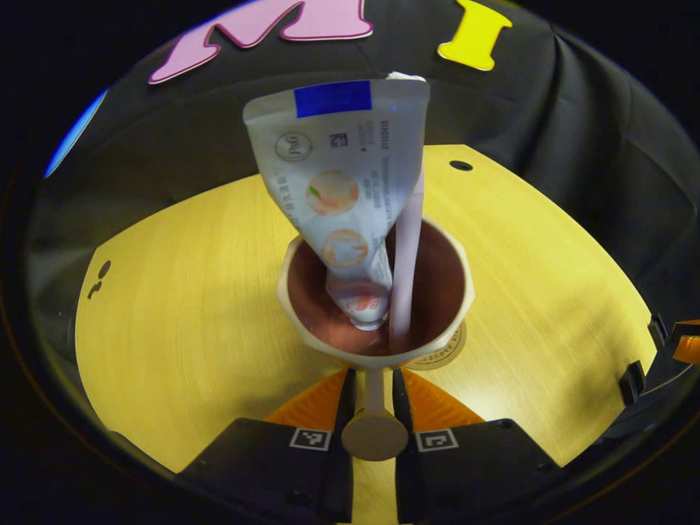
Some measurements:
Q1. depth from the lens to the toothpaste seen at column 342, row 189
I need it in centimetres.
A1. The camera is 6.5 centimetres from the toothpaste seen at column 342, row 189.

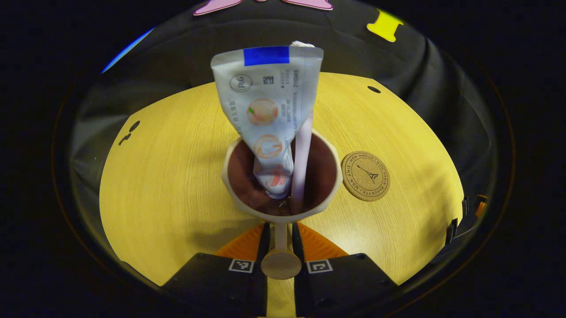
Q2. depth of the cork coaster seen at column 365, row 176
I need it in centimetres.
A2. The camera is 19.0 centimetres from the cork coaster seen at column 365, row 176.

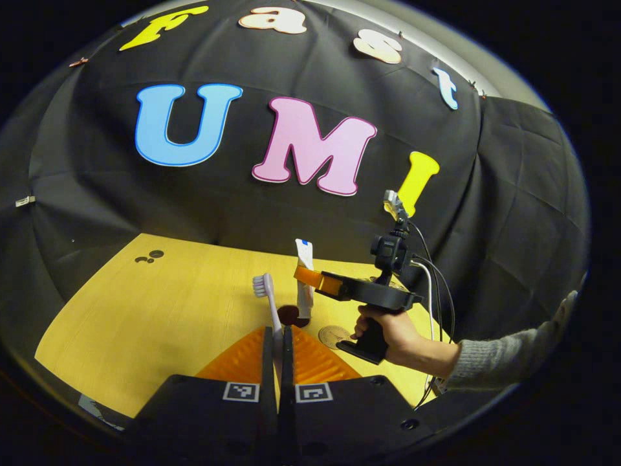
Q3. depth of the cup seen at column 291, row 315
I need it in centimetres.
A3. The camera is 43.4 centimetres from the cup seen at column 291, row 315.

